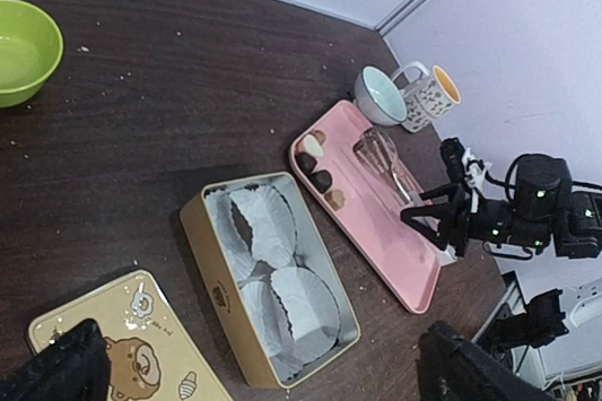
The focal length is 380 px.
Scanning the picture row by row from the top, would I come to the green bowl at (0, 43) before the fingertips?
yes
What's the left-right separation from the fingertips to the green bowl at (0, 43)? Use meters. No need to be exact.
left by 0.26 meters
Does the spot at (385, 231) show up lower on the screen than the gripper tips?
no
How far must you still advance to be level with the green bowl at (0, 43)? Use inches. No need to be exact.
10 inches
